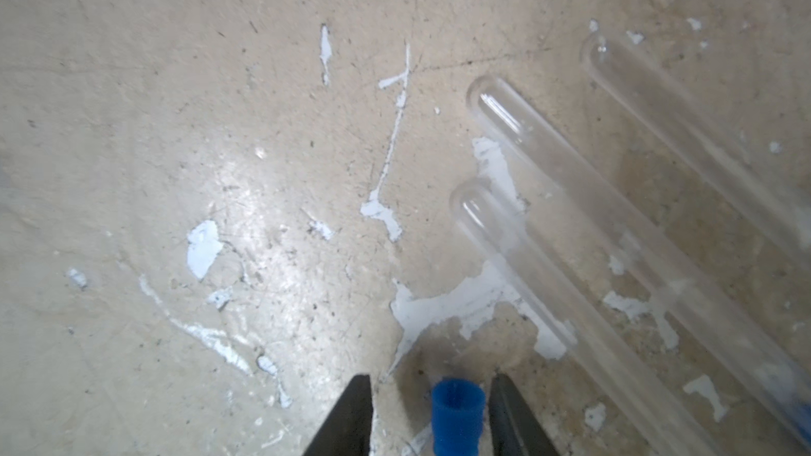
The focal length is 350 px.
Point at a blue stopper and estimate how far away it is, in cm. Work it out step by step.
Pixel: (455, 396)
Edge pixels: (431, 424), (482, 424)
Apparent span = 482 - 431 = 51 px
True span ≈ 1.5 cm
Distance from the camera = focal length * true span / apparent span = 350 * 1.5 / 51 = 10.3 cm
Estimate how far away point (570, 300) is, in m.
0.113
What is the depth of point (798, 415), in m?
0.109
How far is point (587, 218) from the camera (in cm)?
11.3
